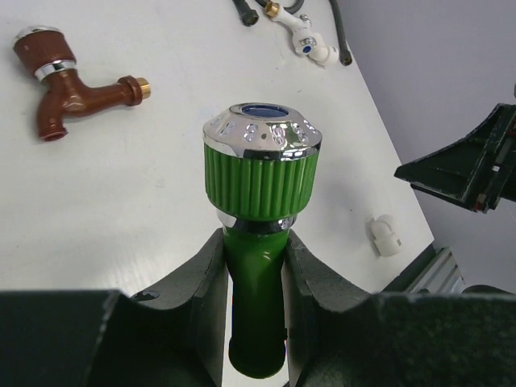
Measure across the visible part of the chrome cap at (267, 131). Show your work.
Physical size ≈ 3.9 cm
Opposite edges: (203, 127), (321, 135)
Apparent size = √((321 - 203)² + (135 - 127)²) = 118 px
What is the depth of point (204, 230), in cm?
31.4
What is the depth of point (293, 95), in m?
0.503
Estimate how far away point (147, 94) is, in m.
0.302
